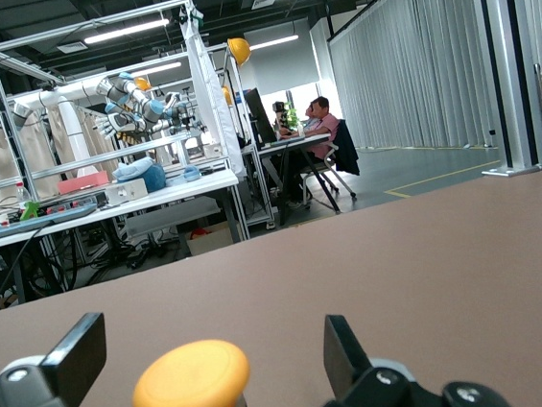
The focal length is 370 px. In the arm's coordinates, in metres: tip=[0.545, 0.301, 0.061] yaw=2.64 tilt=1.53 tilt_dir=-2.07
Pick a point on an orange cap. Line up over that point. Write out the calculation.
Orange cap: pixel (192, 378)
Spot straight below the gripper: below the picture
Gap right in the picture: about -0.001 m
Gap up in the picture: about -0.050 m, after correcting for the viewing angle (in raw pixels, the point is above the landing spot)
Picture right, in the arm's axes = (cos(yaw), sin(yaw)) = (cos(2.64), sin(2.64)) = (-0.877, 0.481)
Picture up, in the arm's axes = (-sin(yaw), cos(yaw)) = (-0.481, -0.877)
Move = gap right * picture right + gap up * picture up = -0.001 * (-0.877, 0.481) + (-0.050) * (-0.481, -0.877) = (0.025, 0.043) m
New position = tip + move = (0.545, 0.301) + (0.025, 0.043) = (0.570, 0.344) m
Length of the move = sqrt(0.025^2 + 0.043^2) = 0.050 m
Lined up before the move (within 0.02 m)? 0.050 >= 0.02, so no
